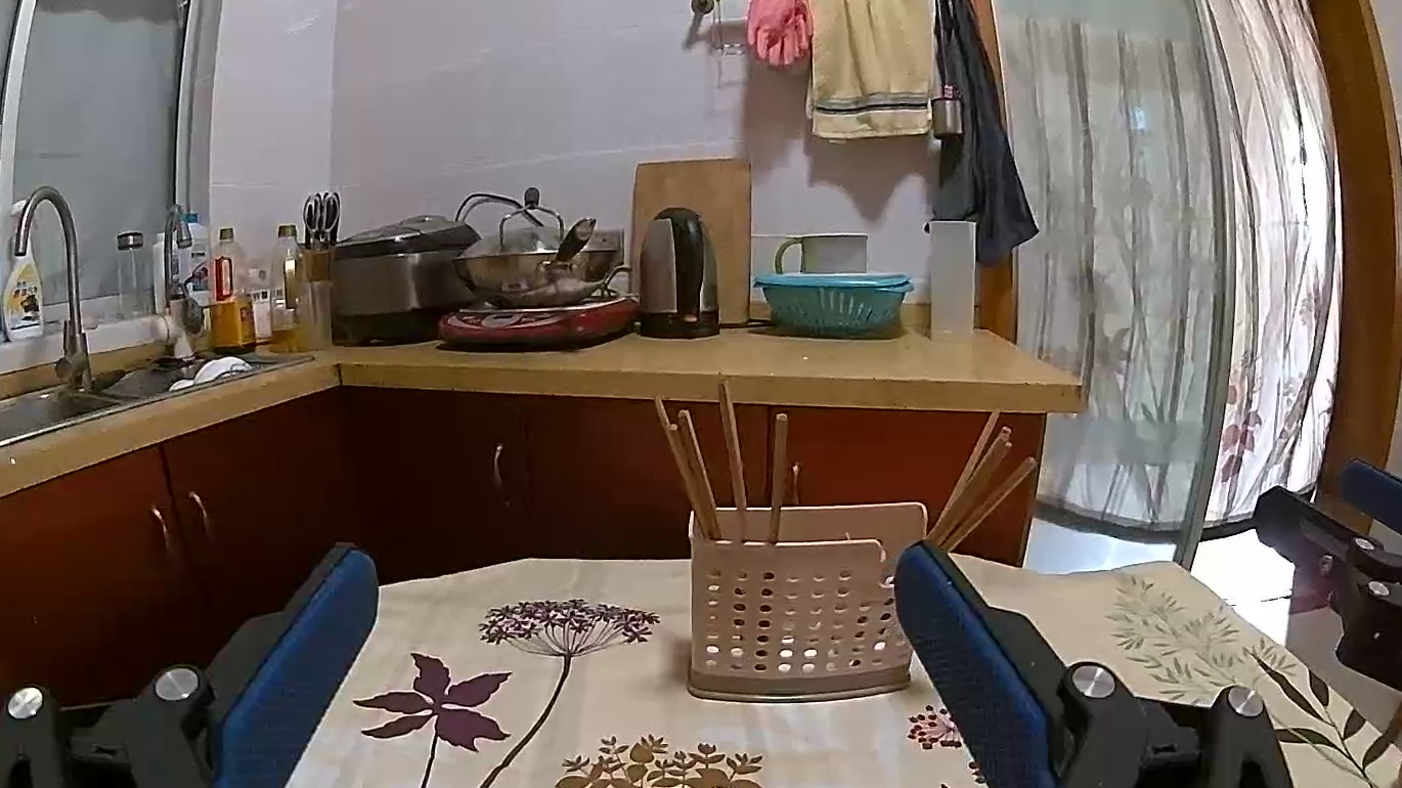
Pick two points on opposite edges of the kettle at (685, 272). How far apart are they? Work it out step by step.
True size ≈ 13.9 cm
Opposite edges: (640, 272), (716, 272)
Size in the image = 716 - 640 = 76 px
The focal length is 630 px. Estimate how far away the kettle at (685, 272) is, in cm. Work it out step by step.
Depth = focal length · true size / size in the image = 630 · 13.9 / 76 = 115.2 cm
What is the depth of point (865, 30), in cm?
107.2
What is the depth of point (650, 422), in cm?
85.7
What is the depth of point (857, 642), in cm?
43.3
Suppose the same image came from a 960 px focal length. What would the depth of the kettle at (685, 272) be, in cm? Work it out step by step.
Depth = focal length · true size / size in the image = 960 · 13.9 / 76 = 175.6 cm
